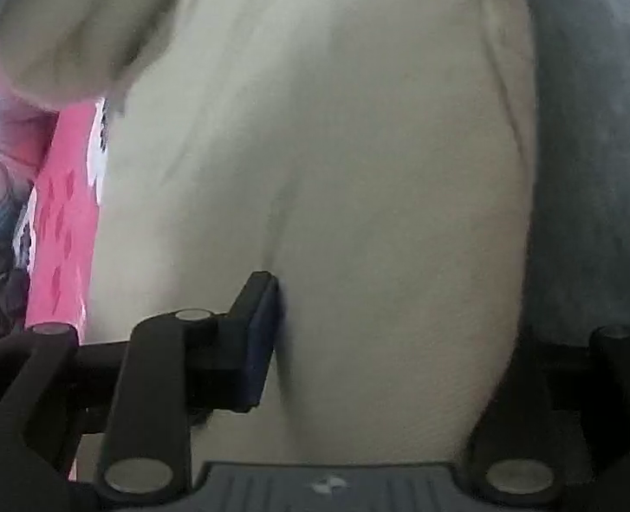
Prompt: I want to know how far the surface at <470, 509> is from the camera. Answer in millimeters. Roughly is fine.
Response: 59

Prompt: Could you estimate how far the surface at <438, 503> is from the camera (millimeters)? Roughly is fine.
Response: 60

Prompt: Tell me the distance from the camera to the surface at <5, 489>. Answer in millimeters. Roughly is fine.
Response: 59

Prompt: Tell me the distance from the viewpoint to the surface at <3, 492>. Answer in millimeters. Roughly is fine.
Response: 58

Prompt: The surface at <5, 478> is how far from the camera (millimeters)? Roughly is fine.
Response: 60

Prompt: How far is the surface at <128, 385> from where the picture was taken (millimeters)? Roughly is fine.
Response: 79

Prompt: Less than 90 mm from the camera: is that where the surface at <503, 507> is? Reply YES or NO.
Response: YES

